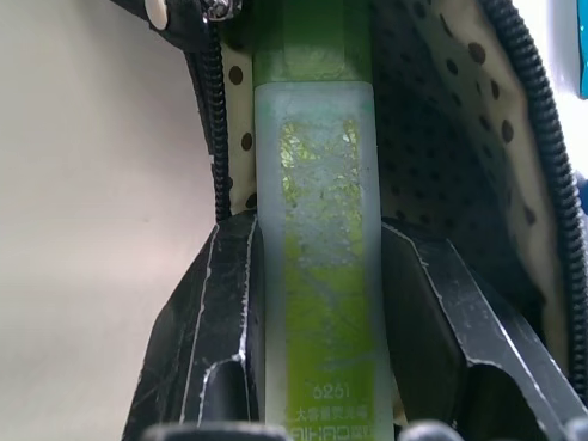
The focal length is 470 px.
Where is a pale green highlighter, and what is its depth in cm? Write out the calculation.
Location: (326, 373)
Opposite edges: (259, 224), (380, 220)
Size in the image = √((380 − 259)² + (224 − 220)²) = 121 px
Actual size ≈ 2.2 cm
Distance = focal length × actual size ÷ size in the image = 470 × 2.2 ÷ 121 = 8.5 cm
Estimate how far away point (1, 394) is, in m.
0.111
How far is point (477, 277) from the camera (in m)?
0.069
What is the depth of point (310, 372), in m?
0.085
